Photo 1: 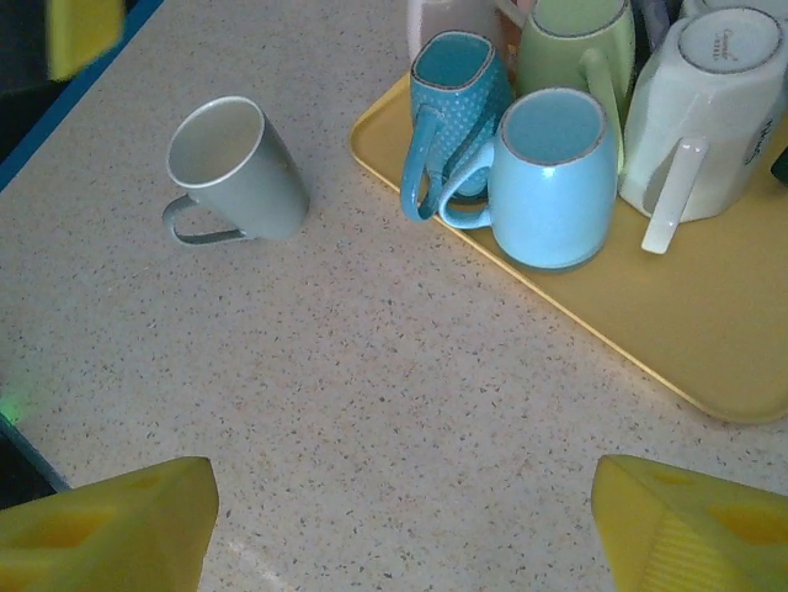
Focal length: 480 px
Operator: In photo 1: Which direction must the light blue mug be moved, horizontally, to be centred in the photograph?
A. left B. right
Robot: A. left
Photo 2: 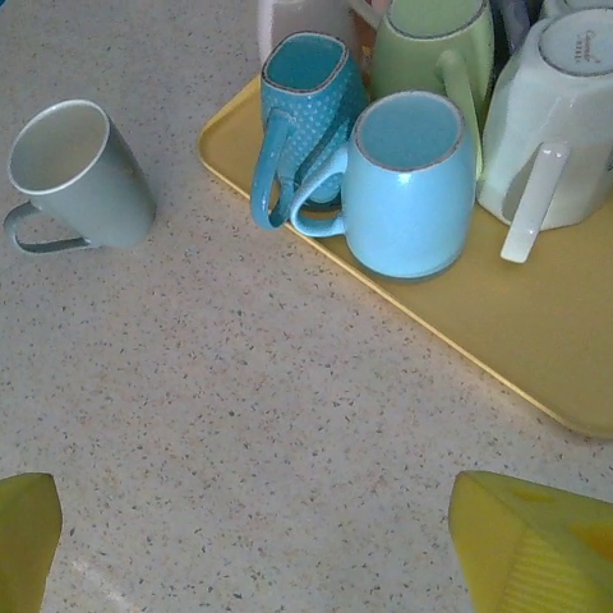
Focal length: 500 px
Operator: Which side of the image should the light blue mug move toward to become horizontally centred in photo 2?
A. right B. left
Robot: B. left
